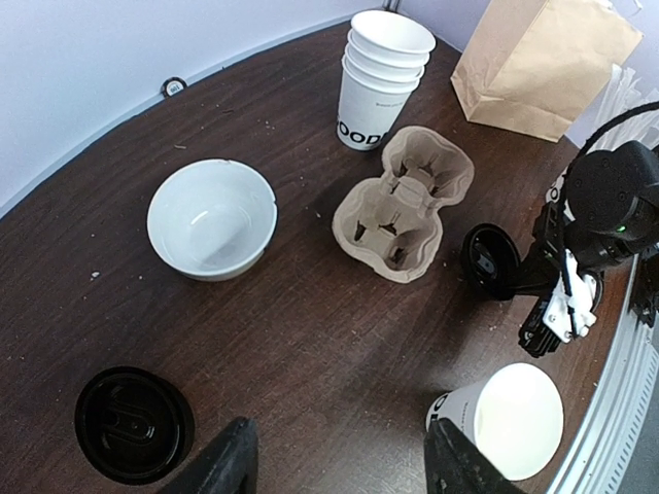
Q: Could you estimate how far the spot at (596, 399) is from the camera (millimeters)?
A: Depth: 341 mm.
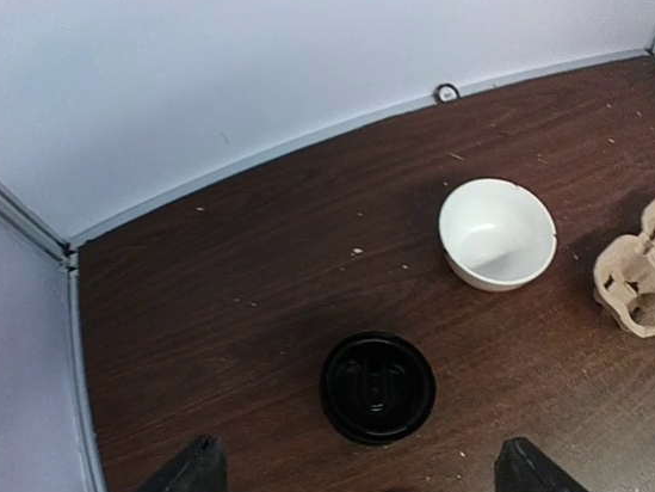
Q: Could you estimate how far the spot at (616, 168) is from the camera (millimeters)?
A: Depth: 445 mm.
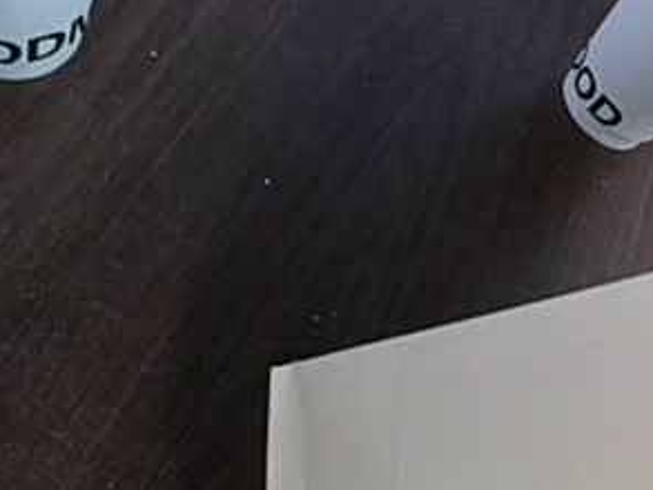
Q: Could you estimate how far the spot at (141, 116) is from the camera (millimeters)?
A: Depth: 330 mm.
